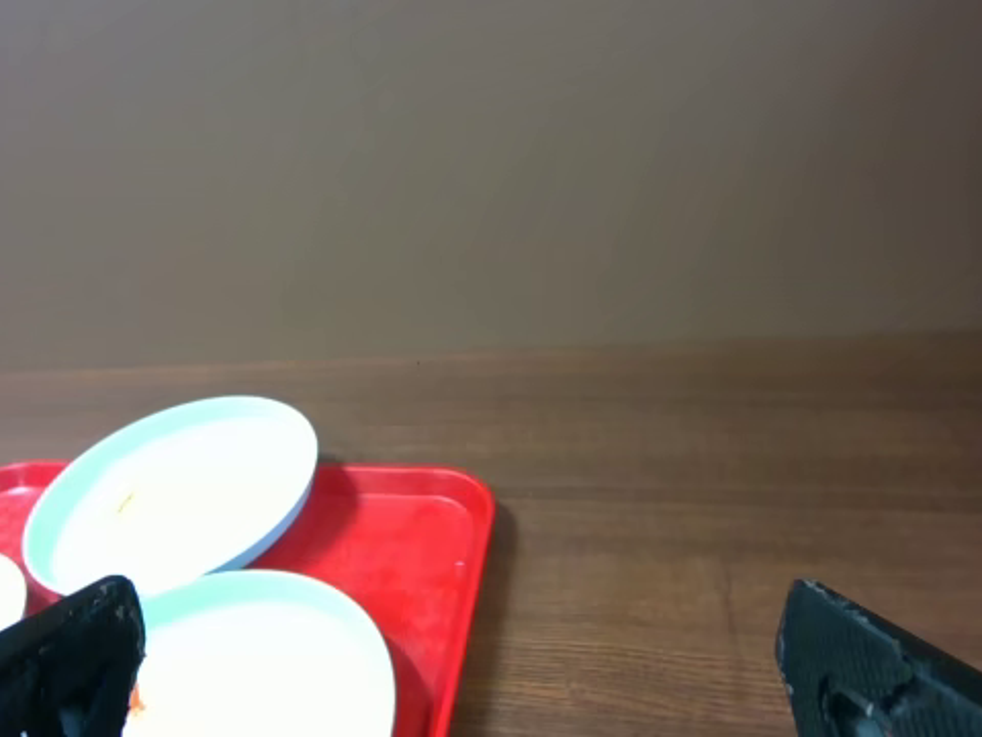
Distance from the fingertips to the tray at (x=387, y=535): 12.4 inches.
